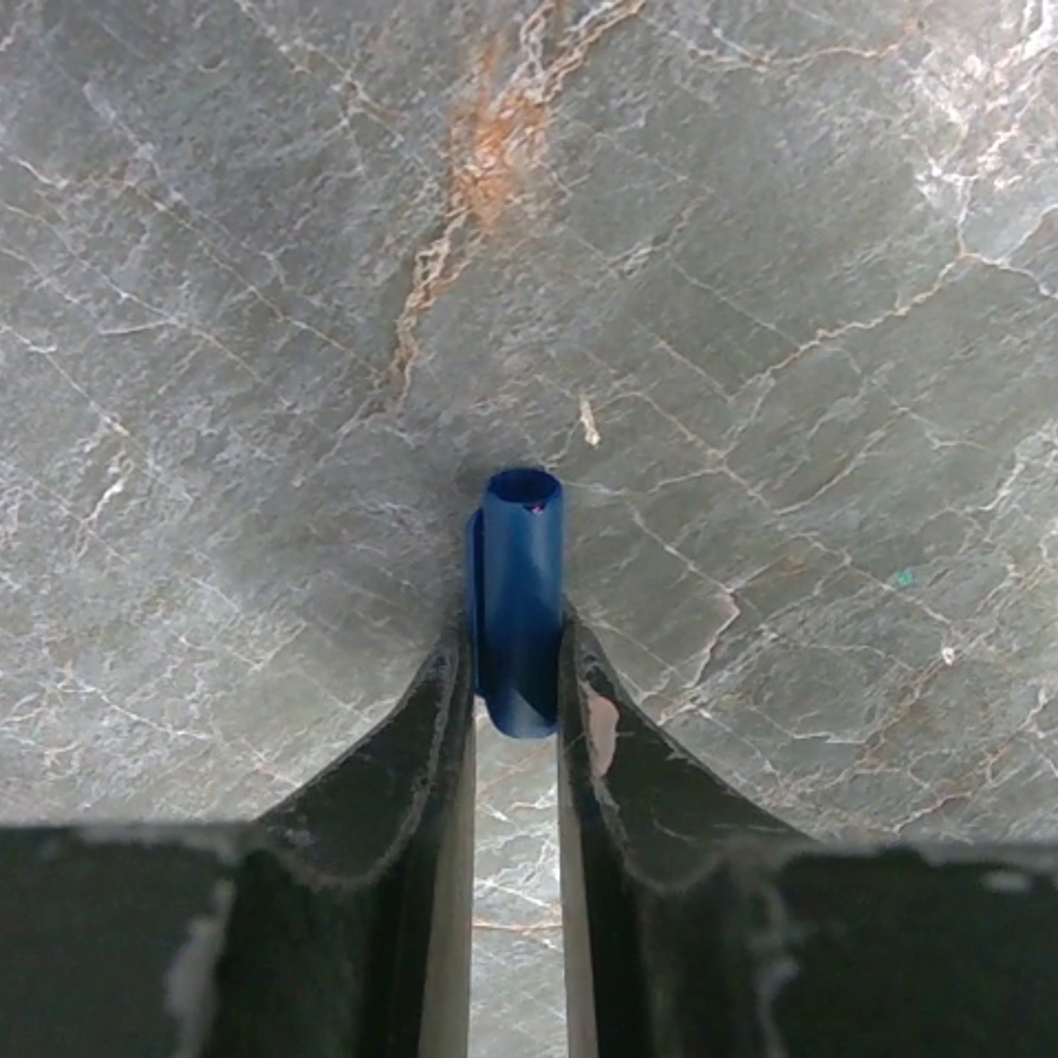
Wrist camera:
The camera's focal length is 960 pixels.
What distance is the blue cap from the camera at?
[A] 5.1 centimeters [B] 8.2 centimeters [C] 3.2 centimeters [D] 13.1 centimeters
Answer: [D]
How wide is the blue cap, so I know how far to open the claw? Give it in centimeters.
Answer: 1.4 centimeters
What's the distance from my viewpoint to the counter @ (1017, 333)?
[A] 6.3 centimeters [B] 24.4 centimeters [C] 12.4 centimeters [D] 48.1 centimeters
Answer: [C]
